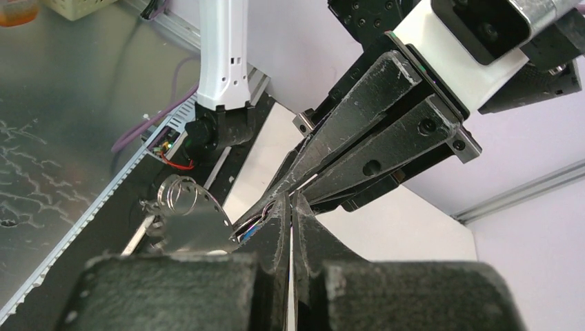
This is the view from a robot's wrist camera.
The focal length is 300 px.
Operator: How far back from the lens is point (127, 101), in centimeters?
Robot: 51.7
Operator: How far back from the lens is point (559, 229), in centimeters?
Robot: 69.3
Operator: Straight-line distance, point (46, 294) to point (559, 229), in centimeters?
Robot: 97.5
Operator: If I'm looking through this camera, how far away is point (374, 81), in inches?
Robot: 5.7
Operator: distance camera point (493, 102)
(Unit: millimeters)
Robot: 192
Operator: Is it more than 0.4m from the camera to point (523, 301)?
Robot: Yes.
